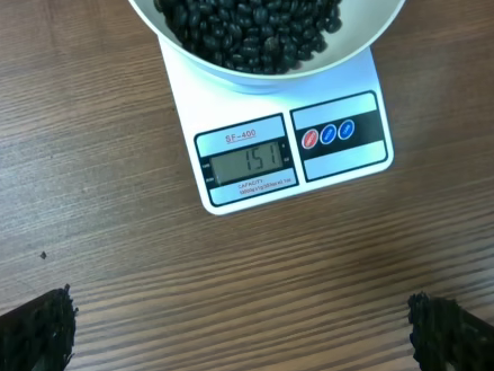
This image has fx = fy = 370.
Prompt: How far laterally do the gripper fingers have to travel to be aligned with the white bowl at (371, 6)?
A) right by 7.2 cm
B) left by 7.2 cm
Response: A

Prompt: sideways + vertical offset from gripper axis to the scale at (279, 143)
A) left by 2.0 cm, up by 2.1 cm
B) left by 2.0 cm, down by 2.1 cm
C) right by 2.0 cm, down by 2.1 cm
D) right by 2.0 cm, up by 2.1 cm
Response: C

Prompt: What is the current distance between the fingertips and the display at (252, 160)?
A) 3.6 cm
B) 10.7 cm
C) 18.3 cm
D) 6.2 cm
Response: C

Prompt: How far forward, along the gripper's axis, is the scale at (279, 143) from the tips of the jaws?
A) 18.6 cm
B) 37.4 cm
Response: A

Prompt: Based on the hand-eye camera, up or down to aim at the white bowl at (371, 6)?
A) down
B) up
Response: B

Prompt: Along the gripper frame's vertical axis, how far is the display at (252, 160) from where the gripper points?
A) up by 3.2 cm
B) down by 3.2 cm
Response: B

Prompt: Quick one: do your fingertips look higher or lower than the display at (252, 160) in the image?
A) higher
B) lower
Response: B

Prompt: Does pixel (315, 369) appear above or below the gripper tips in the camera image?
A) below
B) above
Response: A

